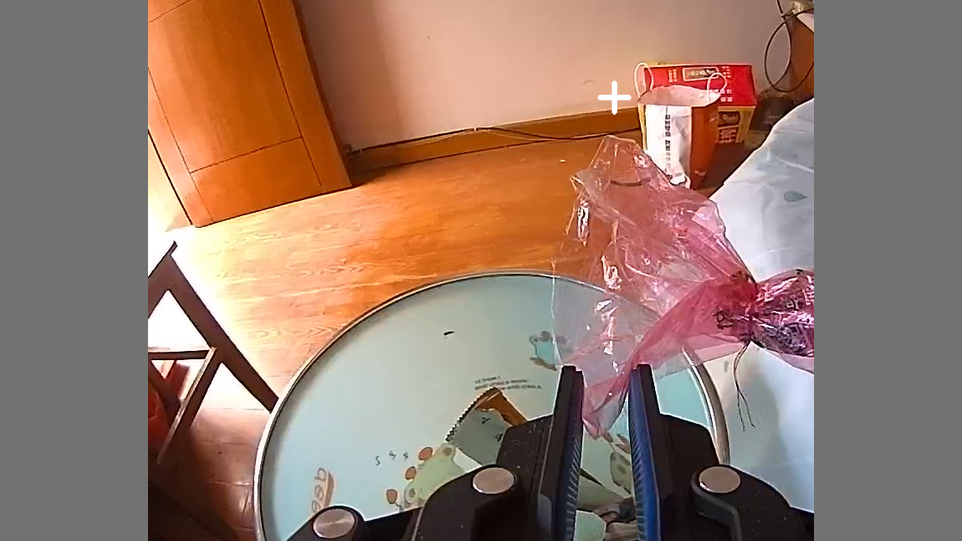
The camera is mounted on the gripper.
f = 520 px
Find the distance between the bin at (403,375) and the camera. 31.3 centimetres
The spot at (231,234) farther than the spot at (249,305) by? 37.2 centimetres
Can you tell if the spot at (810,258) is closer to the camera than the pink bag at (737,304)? no
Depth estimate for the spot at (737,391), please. 23.6 centimetres
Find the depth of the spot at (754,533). 5.7 centimetres
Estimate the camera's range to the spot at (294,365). 119.3 centimetres
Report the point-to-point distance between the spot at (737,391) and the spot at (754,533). 20.4 centimetres
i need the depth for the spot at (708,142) 127.3 centimetres
